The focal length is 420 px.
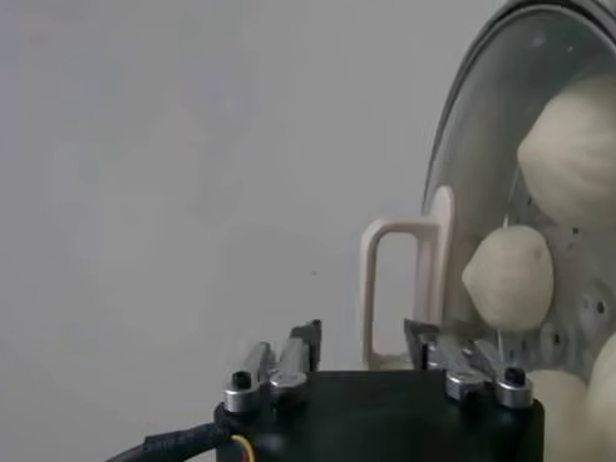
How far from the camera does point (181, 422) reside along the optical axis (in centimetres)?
59.3

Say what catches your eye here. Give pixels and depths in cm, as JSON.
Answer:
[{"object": "lid handle", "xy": [395, 284], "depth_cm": 57.1}]

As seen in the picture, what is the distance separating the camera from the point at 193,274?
568 mm

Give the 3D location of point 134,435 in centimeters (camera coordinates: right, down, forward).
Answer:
(-24.1, 28.5, 59.1)

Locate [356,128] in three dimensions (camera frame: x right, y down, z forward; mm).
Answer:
(64, -132, 536)

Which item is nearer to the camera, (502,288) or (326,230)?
(502,288)

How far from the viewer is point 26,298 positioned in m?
0.560

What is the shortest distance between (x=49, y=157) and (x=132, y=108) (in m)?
0.120

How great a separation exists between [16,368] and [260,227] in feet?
1.225

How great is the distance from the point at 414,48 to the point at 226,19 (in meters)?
0.236

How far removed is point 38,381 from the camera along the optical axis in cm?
58.0

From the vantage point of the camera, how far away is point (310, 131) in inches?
21.11

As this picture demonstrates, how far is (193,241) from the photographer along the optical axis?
0.560 meters

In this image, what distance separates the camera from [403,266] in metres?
0.567

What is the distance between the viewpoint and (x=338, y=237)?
562 mm

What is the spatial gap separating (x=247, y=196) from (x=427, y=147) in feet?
0.794

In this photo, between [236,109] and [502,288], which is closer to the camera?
[502,288]

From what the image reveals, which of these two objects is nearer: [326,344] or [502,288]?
[502,288]
